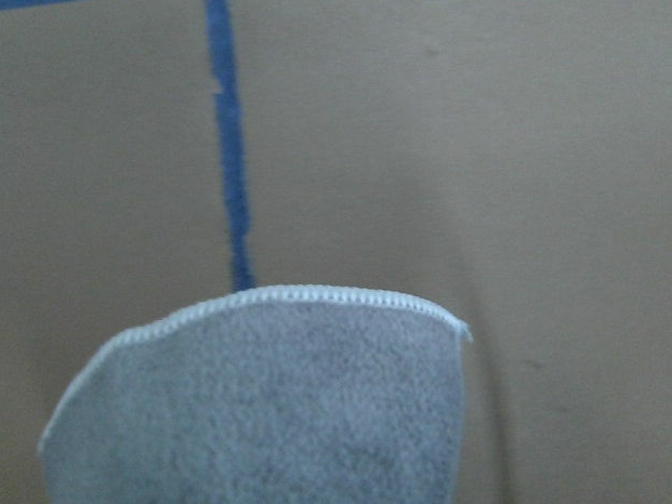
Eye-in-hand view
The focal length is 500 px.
What distance separates the point at [407, 191] from the camera (cm)? Roughly is fine. Tell me briefly. 19 cm, roughly.
Tell me how far it is between the point at [513, 446] and the point at [253, 124]. Answer in cm. Roughly is fine. Tell me briefly. Straight line: 16 cm.
How far does the point at [616, 357] lie from the point of view of this shot (cm)? Roughly is fine. Tell me briefly. 20 cm, roughly.
